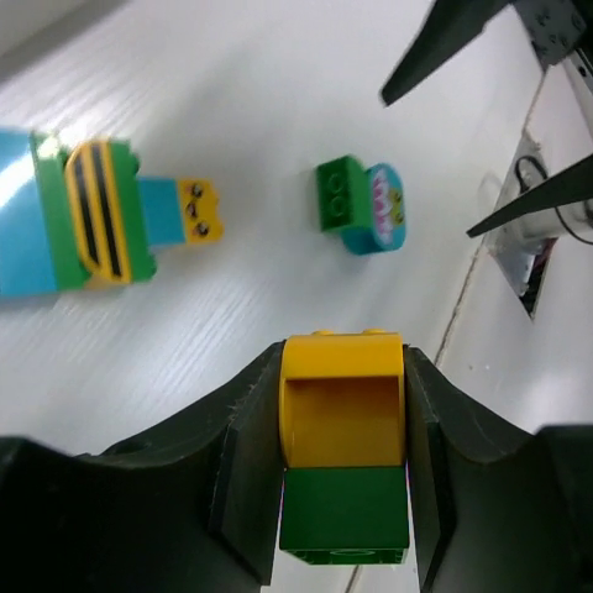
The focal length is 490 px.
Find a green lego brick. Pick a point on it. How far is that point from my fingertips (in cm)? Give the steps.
Where the fingertips would meet: pixel (345, 357), depth ~ 14.9 cm
Green lego brick: pixel (48, 161), depth ~ 19.2 cm
Ahead = object depth - fingertip depth = 19.2 - 14.9 = 4.3 cm
Right of the fingertips ~ -12.1 cm
Down from the fingertips ~ -7.3 cm
Total distance = sqrt(ahead**2 + right**2 + down**2) = sqrt(4.3**2 + (-12.1)**2 + (-7.3)**2) = 14.8 cm
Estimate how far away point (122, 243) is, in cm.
21.0
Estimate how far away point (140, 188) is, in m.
0.218
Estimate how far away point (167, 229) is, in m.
0.226
